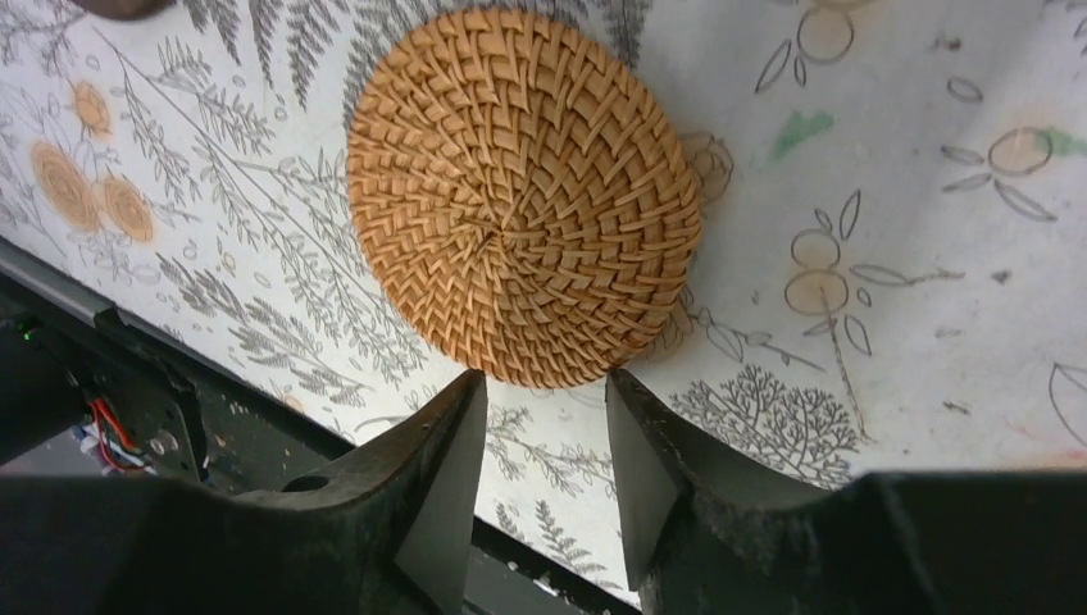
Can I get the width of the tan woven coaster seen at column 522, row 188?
9.4 centimeters
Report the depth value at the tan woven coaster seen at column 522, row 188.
13.3 centimeters
